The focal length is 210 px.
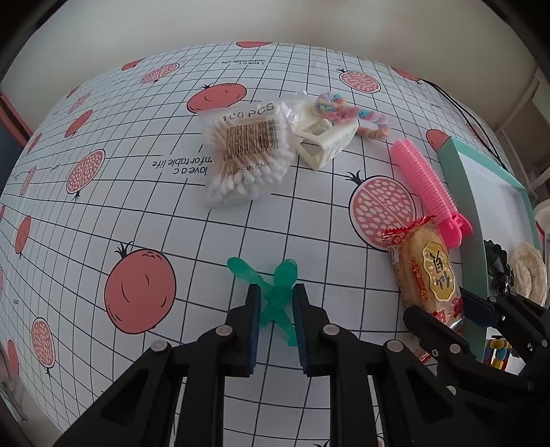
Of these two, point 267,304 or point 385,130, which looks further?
point 385,130

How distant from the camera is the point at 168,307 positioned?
0.127 meters

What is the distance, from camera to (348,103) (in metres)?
0.200

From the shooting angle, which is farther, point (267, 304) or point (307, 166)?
point (307, 166)

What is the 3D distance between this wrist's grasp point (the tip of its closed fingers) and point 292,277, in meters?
0.016

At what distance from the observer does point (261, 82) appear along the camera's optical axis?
211 millimetres

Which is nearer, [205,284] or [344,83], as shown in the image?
[205,284]

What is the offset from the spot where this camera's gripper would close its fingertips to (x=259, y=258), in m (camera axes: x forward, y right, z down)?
(0.009, -0.010, -0.021)

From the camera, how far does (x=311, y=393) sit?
109mm

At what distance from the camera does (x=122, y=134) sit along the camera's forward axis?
0.608 ft

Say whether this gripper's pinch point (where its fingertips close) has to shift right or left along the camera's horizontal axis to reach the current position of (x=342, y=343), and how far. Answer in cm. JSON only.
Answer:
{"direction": "right", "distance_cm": 2.6}

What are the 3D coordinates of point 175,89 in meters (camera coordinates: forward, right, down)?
(0.212, -0.133, -0.199)

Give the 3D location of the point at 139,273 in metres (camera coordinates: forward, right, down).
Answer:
(0.134, -0.100, 0.028)

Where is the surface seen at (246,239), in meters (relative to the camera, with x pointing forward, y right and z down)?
(0.144, -0.019, 0.002)

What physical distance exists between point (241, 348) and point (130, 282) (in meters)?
0.113

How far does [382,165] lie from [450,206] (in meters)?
0.074

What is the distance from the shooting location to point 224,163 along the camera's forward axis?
12.7 centimetres

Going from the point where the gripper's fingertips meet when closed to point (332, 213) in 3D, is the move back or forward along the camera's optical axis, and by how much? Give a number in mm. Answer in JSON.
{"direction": "forward", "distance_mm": 20}

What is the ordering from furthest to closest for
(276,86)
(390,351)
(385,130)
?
(276,86) → (385,130) → (390,351)

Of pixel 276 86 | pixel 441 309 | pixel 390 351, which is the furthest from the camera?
pixel 276 86

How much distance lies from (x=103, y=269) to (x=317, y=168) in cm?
19.6

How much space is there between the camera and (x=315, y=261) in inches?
5.47

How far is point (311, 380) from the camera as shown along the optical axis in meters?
0.112

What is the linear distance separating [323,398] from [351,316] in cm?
6.0

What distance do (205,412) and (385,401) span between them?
0.194ft

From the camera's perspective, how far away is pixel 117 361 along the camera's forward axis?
10.9cm

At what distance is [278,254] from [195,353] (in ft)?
0.288
